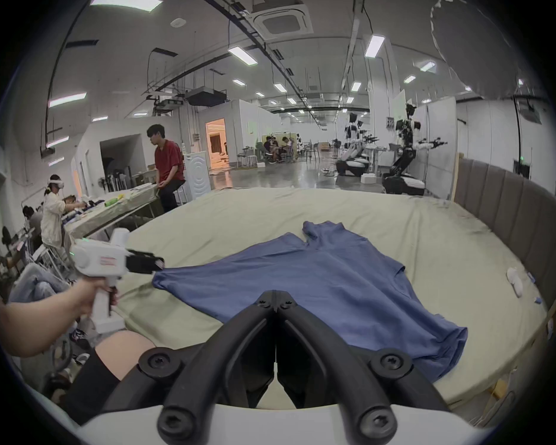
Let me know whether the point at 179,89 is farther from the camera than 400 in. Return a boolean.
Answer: false
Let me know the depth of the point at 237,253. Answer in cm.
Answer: 49.3 cm
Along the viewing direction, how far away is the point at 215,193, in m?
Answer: 1.227 m
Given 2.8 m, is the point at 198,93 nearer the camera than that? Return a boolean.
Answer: false
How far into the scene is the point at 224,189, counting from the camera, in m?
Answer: 1.326 m
